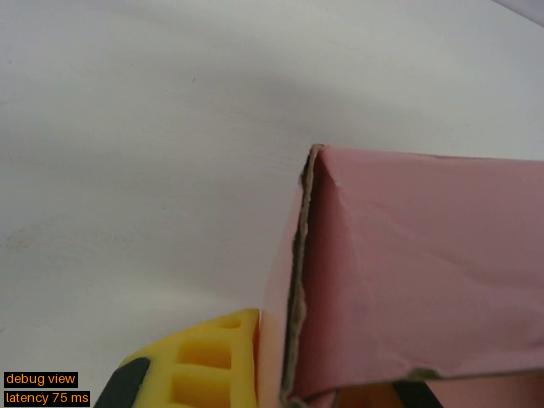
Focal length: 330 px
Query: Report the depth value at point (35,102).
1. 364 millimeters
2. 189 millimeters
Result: 2.
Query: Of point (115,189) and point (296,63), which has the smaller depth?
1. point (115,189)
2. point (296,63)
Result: 1.
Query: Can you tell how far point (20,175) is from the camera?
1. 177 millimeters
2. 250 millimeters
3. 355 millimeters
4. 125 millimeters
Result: 1.
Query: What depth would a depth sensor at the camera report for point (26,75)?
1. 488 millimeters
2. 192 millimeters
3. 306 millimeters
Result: 2.
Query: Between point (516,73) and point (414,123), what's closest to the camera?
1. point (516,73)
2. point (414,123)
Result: 2.
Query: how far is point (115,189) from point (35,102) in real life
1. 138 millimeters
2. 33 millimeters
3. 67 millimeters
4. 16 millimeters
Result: 3.
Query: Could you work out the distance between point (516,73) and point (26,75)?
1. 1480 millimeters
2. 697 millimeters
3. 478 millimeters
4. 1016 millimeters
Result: 3.
